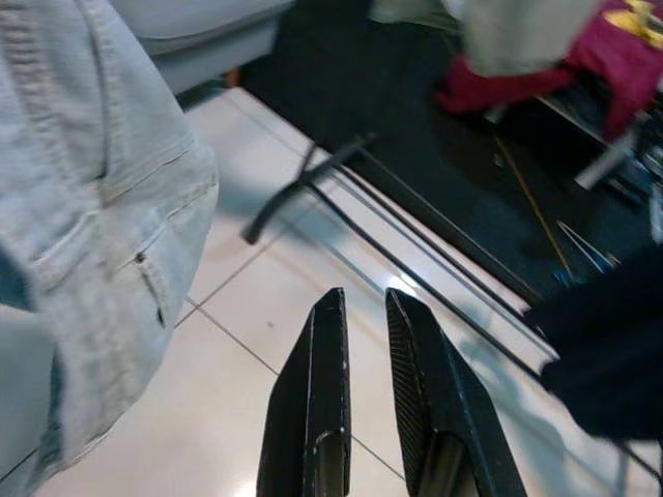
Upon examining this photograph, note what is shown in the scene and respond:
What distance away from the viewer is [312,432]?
0.212 feet

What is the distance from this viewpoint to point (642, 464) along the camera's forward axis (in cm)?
89.0

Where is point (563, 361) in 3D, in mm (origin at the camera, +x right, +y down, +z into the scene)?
(430, 219, 783)

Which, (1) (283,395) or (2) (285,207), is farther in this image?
(2) (285,207)

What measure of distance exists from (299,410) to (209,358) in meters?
0.77

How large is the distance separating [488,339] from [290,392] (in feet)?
3.05

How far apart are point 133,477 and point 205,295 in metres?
0.33

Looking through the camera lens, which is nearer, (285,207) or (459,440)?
(459,440)

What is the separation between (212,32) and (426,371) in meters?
0.93

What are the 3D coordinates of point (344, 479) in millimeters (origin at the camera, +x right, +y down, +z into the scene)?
(2, 39, 70)

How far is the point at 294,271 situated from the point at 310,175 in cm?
21.9

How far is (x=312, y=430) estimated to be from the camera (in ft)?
0.21

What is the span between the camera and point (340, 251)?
1031 millimetres

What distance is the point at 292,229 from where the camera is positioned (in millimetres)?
1014

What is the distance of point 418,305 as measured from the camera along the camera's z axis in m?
0.10

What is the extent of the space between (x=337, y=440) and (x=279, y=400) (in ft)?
0.04

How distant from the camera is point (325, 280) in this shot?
3.175ft

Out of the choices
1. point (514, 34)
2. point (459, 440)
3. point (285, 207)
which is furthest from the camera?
point (285, 207)

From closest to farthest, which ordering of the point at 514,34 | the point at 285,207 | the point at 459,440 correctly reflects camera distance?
the point at 459,440, the point at 514,34, the point at 285,207

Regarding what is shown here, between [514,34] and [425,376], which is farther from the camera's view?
[514,34]

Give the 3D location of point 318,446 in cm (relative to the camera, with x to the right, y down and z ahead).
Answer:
(-0.2, 3.1, 6.4)

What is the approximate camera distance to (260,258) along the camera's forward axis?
93.8 centimetres

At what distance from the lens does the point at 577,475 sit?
90.9 centimetres
